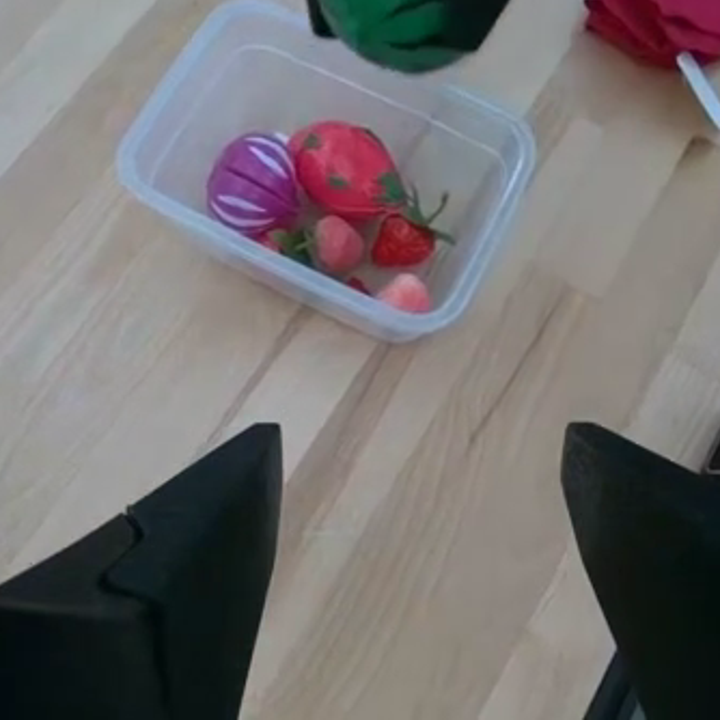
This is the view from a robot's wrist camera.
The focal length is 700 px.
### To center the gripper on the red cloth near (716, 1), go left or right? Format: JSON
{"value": "right"}

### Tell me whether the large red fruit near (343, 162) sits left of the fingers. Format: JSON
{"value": true}

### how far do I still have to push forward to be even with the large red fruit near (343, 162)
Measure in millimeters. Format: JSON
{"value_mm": 269}

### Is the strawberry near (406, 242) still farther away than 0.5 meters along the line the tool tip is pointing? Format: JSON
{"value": false}

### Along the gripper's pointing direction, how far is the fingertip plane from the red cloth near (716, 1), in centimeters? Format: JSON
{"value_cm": 37.6}

